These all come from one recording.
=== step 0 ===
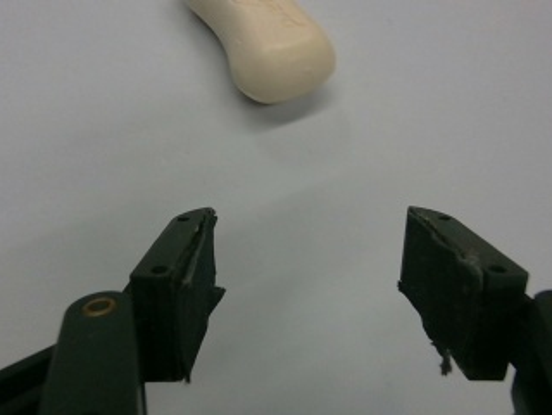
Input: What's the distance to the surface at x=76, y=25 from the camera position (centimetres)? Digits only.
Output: 18.2
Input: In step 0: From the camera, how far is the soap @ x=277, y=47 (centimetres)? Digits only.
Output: 15.9
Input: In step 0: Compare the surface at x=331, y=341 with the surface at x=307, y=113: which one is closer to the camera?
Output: surface at x=331, y=341
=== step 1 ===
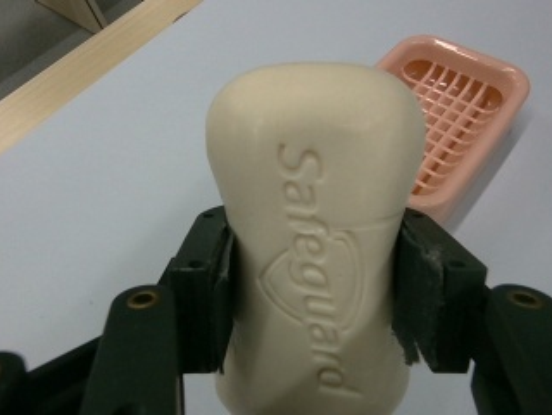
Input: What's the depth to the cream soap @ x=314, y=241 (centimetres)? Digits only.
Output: 8.1
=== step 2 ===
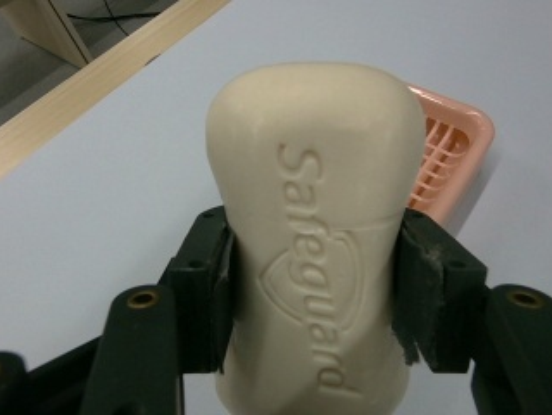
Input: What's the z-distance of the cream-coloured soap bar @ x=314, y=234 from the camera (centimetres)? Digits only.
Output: 8.0
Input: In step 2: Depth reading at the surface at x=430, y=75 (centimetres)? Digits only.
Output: 29.6
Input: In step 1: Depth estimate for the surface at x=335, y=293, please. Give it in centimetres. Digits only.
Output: 8.2
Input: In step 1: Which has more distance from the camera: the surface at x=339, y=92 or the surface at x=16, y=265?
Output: surface at x=16, y=265
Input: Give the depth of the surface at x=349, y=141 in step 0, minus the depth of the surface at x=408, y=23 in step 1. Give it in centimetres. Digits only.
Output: -12.4
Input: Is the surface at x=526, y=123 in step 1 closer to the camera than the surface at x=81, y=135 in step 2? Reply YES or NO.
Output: YES
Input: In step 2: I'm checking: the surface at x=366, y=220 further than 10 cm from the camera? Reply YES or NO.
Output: NO
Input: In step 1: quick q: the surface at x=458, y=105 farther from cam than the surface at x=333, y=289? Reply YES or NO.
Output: YES
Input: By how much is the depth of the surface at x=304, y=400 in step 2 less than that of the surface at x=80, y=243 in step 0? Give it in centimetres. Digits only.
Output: 6.0
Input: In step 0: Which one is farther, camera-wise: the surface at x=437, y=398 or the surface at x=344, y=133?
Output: surface at x=344, y=133
